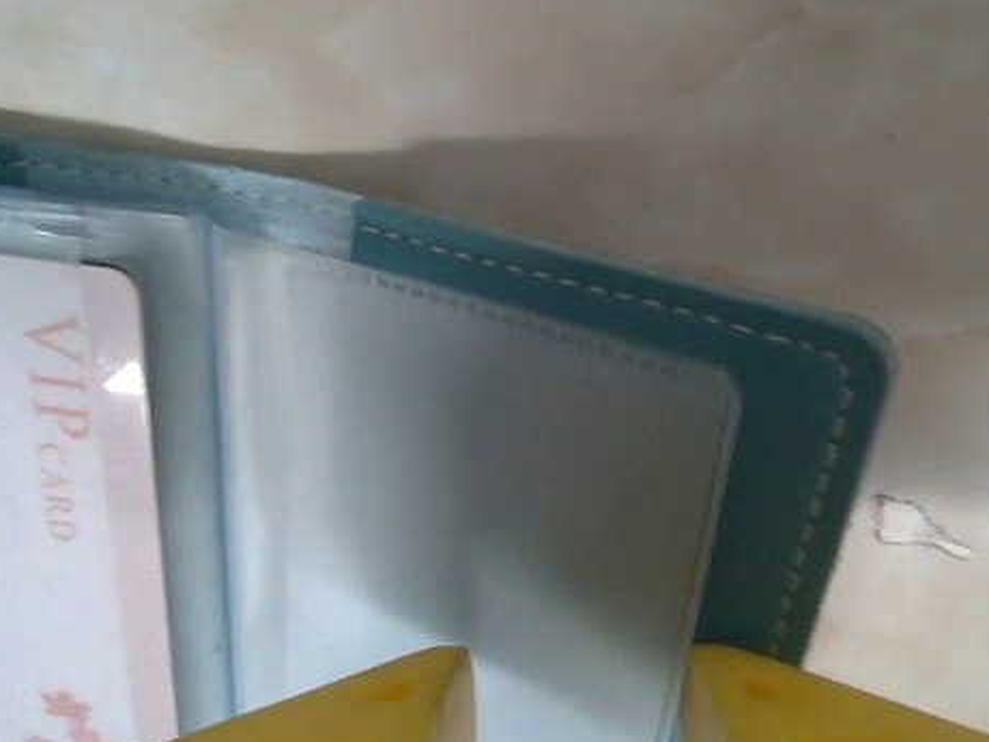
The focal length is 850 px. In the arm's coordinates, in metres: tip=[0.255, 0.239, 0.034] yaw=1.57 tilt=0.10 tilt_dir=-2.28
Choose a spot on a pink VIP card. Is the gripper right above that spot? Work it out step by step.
Pink VIP card: at (26, 609)
Spot straight below the gripper: (584, 635)
Gap right in the image ≈ -0.074 m
Gap up in the image ≈ -0.004 m
Image right, in the arm's axes = (cos(yaw), sin(yaw)) = (cos(1.57), sin(1.57)) = (0.001, 1.000)
Image up, in the arm's axes = (-sin(yaw), cos(yaw)) = (-1.000, 0.001)
Move = gap right × image right + gap up × image up = -0.074 × (0.001, 1.000) + (-0.004) × (-1.000, 0.001) = (0.004, -0.074) m
Target = tip + move = (0.255, 0.239) + (0.004, -0.074) = (0.259, 0.165) m
Length of the move = √(0.004² + (-0.074)²) = 0.074 m
Lined up (within 0.02 m)? 0.074 ≥ 0.02, so no
